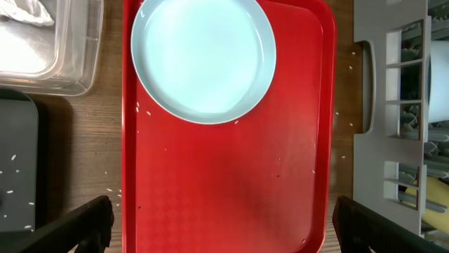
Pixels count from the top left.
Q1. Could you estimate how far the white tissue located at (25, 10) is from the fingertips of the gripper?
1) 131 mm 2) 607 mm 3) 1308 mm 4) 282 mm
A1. 4

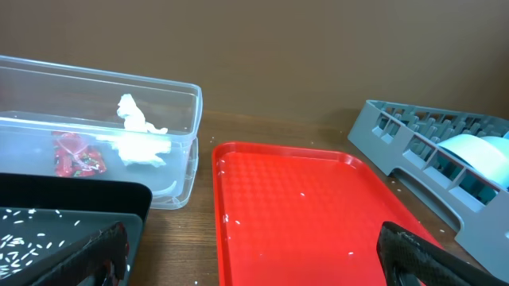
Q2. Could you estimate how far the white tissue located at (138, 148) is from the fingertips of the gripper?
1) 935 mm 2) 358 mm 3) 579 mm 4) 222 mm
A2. 4

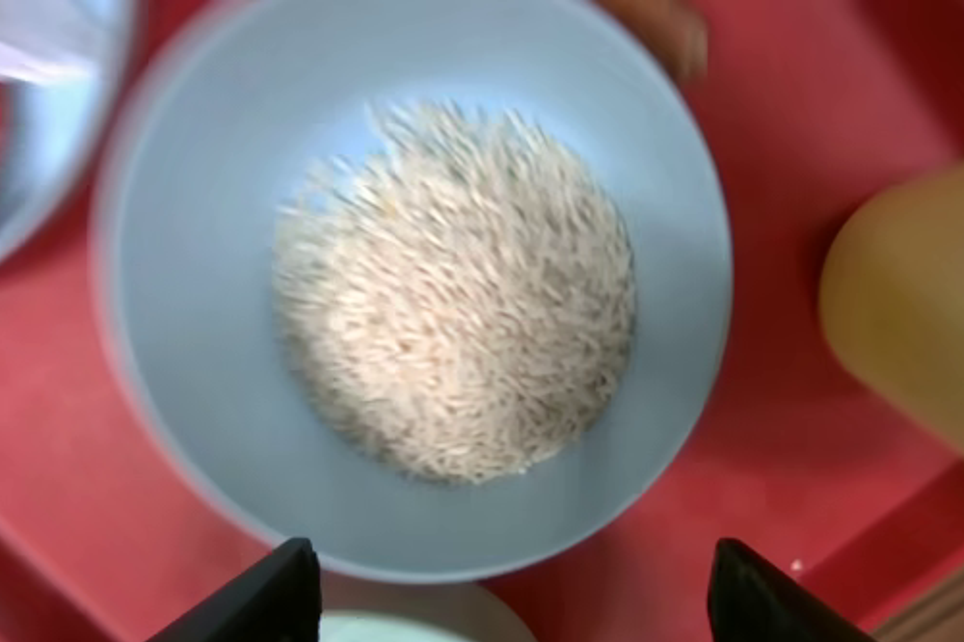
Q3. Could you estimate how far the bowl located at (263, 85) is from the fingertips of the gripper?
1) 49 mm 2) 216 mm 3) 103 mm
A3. 3

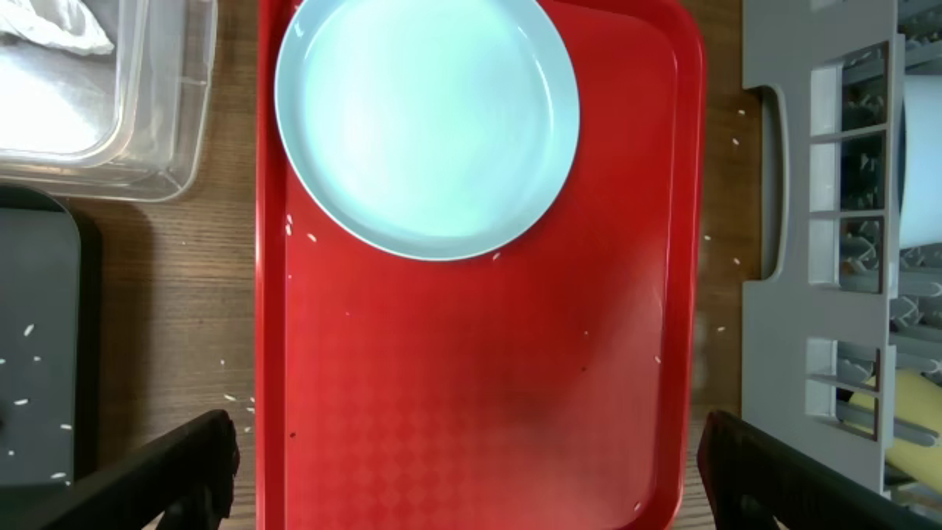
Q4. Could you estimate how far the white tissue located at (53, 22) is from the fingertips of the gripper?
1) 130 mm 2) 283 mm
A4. 2

